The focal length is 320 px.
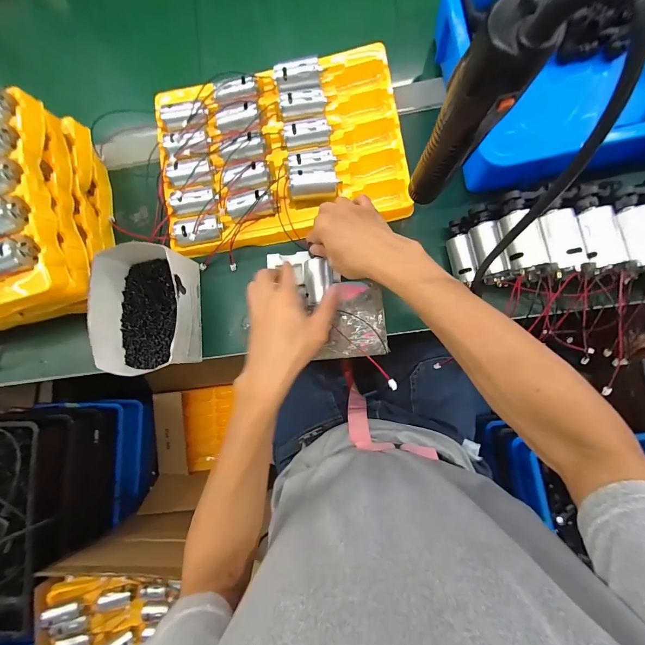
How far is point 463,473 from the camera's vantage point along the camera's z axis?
0.378 m

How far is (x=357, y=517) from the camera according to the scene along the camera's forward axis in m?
0.292

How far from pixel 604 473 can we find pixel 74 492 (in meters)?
0.980

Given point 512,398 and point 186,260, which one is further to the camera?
point 186,260

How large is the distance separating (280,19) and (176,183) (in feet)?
1.618

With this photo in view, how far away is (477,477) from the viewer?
36.6cm

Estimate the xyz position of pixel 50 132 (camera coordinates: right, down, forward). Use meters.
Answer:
(-0.327, -0.228, 0.381)

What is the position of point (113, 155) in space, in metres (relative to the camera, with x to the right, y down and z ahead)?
(-0.319, -0.255, 0.484)

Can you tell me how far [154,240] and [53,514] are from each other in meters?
0.688

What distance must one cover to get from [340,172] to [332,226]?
5.67 inches

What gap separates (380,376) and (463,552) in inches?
13.43

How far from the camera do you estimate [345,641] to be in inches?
7.08

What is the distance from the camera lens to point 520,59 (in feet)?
0.487

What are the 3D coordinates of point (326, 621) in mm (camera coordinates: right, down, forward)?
(2, 185, 195)

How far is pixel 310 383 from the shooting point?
0.551m

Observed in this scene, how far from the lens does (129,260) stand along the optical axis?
429 mm

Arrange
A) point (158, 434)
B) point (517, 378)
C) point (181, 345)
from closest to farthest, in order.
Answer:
point (517, 378), point (181, 345), point (158, 434)

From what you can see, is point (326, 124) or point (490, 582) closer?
point (490, 582)

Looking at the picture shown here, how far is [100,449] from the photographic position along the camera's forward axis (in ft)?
2.671

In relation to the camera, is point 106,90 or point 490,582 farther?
point 106,90

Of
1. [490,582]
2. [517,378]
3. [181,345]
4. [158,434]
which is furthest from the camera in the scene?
[158,434]

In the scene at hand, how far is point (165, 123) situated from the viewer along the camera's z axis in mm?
438

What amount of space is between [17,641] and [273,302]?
906 mm
